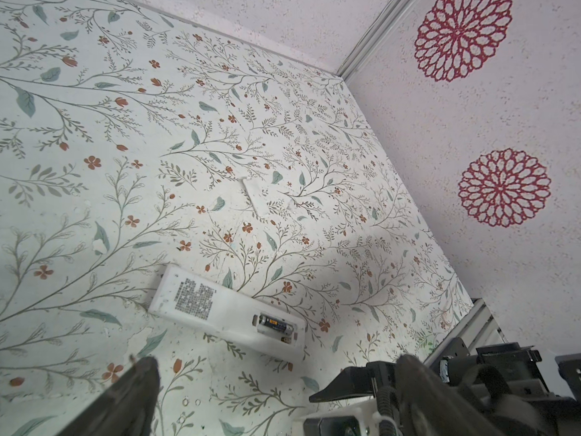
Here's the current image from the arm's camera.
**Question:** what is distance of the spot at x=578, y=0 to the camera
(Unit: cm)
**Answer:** 54.0 cm

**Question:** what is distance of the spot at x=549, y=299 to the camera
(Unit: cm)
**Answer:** 61.6 cm

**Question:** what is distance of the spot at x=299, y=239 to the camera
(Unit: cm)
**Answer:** 43.2 cm

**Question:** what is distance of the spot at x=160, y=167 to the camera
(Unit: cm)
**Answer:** 34.6 cm

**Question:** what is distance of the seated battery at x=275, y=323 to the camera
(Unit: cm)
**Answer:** 31.8 cm

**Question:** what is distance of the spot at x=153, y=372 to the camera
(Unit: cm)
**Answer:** 8.4 cm

